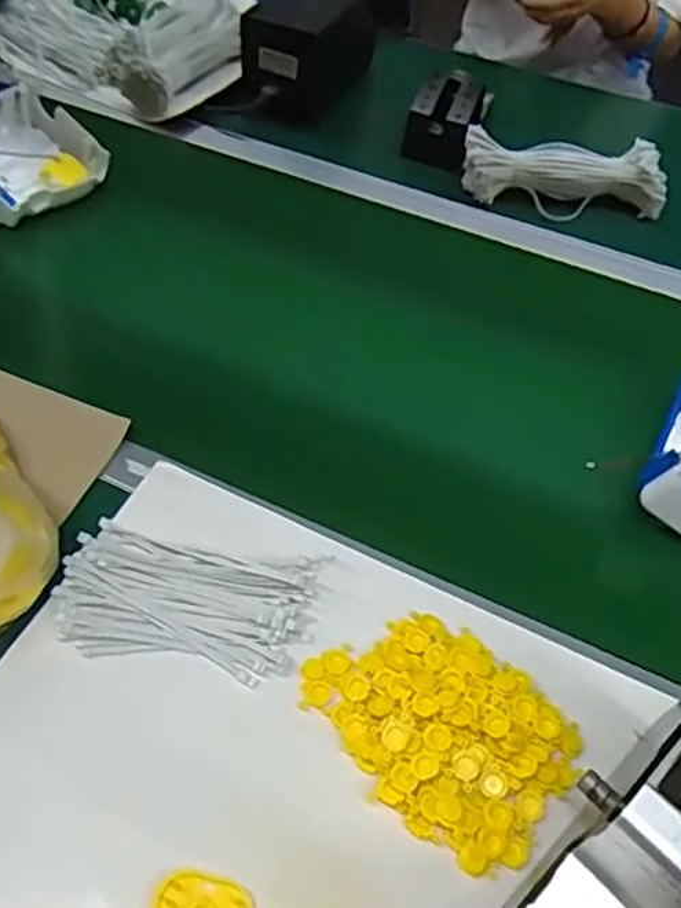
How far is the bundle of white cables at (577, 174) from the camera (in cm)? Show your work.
Endpoints: (463, 168), (667, 187)
Physical size ~ 22.8 cm
Size in pixels = sqrt((667 - 463)**2 + (187 - 168)**2) = 205 px
Focal length ~ 780 px
Depth = focal length * physical size / size in pixels = 780 * 22.8 / 205 = 86.8 cm
